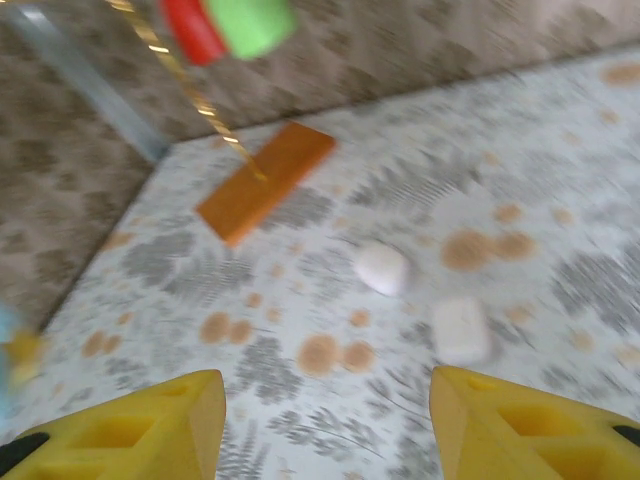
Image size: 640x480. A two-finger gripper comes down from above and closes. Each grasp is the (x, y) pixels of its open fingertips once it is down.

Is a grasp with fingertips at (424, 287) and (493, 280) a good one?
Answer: No

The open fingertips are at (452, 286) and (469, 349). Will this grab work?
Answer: No

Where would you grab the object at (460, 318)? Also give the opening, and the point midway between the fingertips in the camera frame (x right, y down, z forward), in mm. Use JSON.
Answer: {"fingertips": [[422, 337], [507, 332]], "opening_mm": 68, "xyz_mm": [116, 78, 321]}

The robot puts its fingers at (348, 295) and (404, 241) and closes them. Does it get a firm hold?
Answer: Yes

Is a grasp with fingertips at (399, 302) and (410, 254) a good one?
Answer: Yes

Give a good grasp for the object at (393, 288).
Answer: [[364, 298], [405, 250]]

